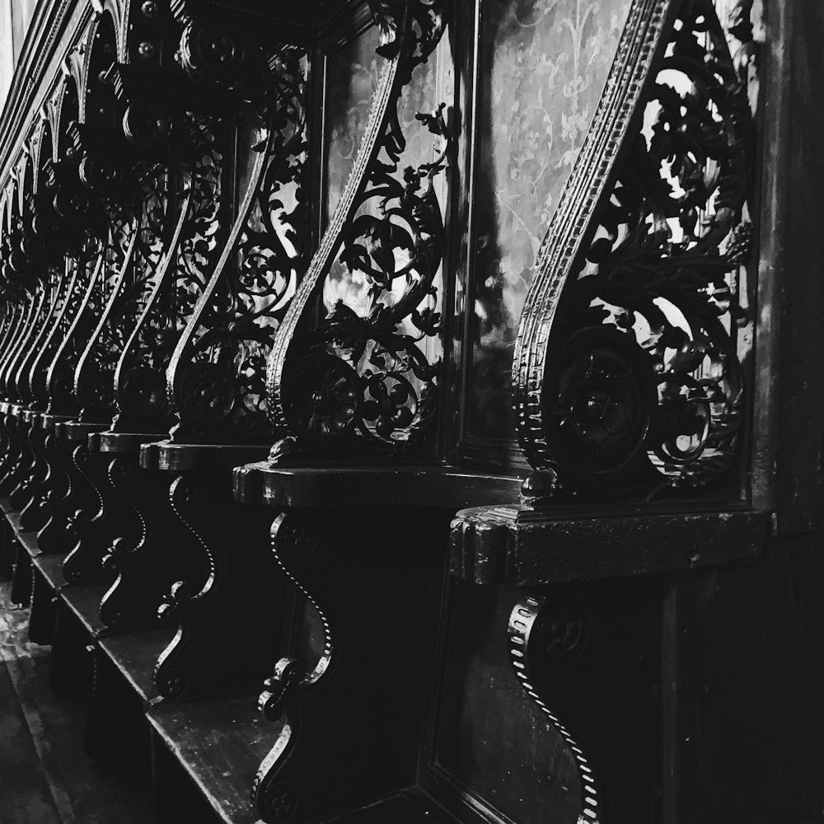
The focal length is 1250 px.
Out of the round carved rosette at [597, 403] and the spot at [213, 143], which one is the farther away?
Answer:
spot at [213, 143]
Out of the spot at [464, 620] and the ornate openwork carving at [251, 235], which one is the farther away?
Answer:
ornate openwork carving at [251, 235]
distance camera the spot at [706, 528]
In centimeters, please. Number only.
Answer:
153.3
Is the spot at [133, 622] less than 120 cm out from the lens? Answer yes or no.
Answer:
No.
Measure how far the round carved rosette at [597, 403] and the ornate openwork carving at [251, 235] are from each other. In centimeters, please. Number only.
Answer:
103.9
